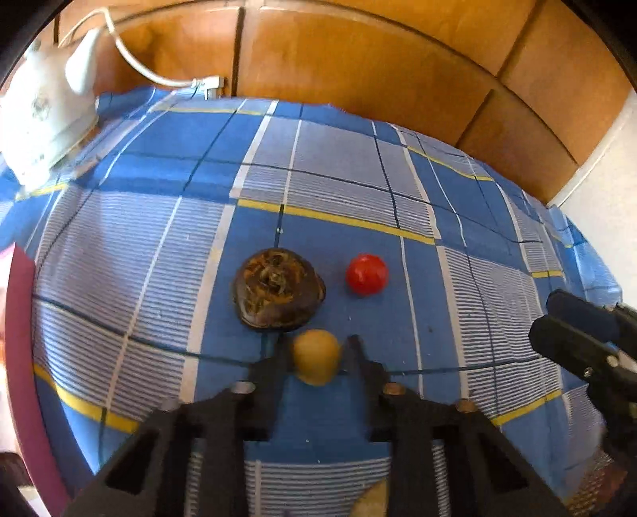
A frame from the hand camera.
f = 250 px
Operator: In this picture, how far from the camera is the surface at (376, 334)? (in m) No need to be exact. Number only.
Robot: 0.14
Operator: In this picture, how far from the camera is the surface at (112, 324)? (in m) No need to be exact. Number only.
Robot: 0.10
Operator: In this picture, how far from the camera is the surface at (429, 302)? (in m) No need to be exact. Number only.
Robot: 0.16
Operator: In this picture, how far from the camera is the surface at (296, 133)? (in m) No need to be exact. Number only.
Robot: 0.23
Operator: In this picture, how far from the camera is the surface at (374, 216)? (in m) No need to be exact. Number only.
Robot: 0.19
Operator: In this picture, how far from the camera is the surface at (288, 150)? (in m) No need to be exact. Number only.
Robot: 0.21
